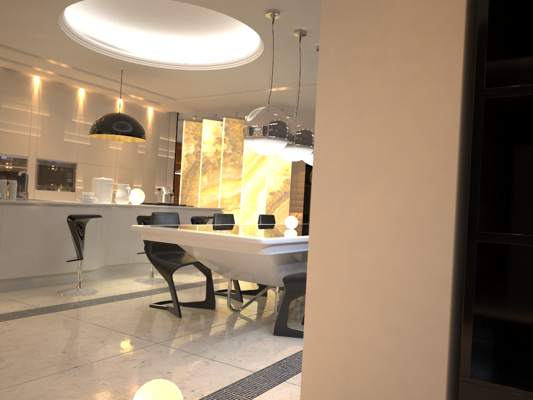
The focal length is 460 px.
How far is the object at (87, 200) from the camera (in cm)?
568.0
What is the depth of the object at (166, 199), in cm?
702.9
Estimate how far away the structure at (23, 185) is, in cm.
498.8
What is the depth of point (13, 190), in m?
4.809
